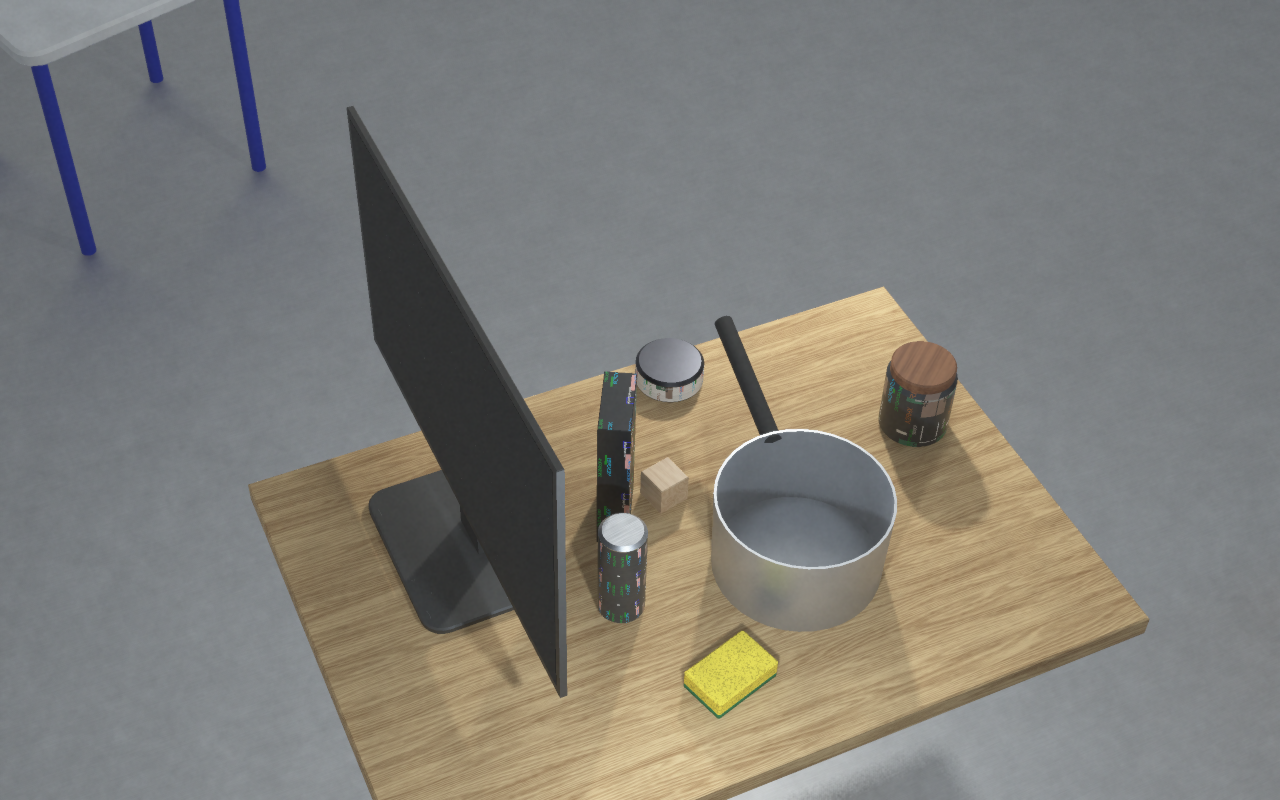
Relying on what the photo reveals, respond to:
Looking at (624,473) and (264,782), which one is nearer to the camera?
(624,473)

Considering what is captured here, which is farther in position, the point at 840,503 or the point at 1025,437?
the point at 1025,437

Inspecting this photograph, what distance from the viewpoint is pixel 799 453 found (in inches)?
80.32

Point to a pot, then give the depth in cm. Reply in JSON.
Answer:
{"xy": [797, 518], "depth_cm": 207.0}

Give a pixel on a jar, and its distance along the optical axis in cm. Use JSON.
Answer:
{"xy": [918, 394], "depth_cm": 209.0}

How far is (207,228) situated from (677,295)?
912 mm

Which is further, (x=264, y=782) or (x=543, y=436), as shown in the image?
(x=264, y=782)

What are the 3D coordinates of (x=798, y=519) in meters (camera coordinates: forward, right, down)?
(2.069, 0.184, 0.138)

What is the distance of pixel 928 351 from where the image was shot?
6.948ft

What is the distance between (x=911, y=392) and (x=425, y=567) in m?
0.599

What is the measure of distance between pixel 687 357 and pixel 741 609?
0.367 meters

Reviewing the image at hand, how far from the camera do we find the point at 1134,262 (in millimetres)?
3410

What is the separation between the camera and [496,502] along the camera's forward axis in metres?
1.806

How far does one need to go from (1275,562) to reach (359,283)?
1680 mm

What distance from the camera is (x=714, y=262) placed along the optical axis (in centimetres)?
338.2

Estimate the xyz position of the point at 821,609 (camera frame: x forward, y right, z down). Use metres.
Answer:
(1.936, 0.197, 0.227)

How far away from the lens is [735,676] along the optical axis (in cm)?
189.0

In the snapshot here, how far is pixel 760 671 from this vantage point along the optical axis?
1.895 meters

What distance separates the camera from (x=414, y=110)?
368.1 cm
